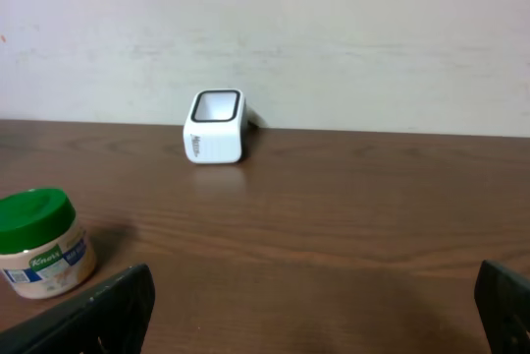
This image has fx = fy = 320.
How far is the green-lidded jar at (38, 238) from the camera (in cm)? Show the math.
True span ≈ 9.9 cm
Opposite edges: (19, 192), (60, 293)
Span in pixels = √((60 - 19)² + (293 - 192)²) = 109 px
Depth = focal length · true span / span in pixels = 320 · 9.9 / 109 = 29.1 cm
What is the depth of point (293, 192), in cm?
43.7
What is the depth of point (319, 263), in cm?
32.7
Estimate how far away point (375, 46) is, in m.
0.53
